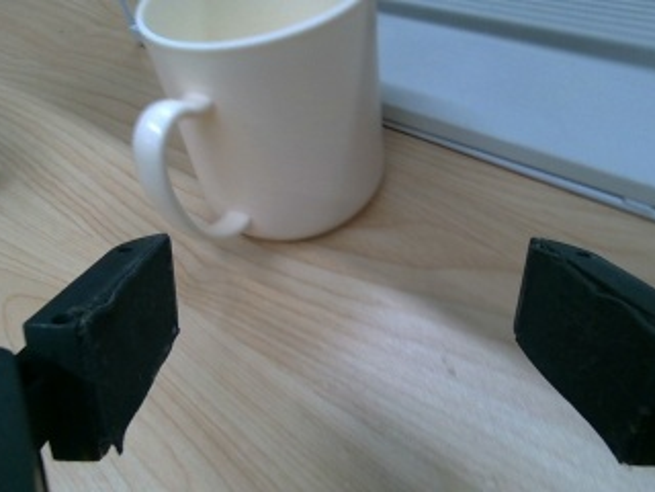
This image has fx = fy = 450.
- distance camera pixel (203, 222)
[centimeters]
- 20.8 centimeters
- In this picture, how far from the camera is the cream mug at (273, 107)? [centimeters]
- 14.0 centimeters
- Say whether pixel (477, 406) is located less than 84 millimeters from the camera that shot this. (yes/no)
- no
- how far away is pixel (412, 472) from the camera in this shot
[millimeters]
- 134 millimeters
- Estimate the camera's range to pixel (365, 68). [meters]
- 0.151 meters
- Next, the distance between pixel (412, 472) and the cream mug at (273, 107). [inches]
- 4.7 inches
